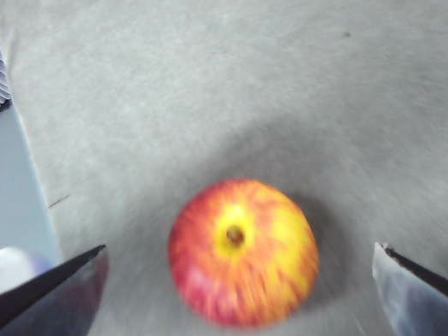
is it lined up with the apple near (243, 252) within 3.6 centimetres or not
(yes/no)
Yes.
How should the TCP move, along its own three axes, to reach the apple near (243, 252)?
0.1 centimetres to the left / 2.1 centimetres down / 3.5 centimetres forward.
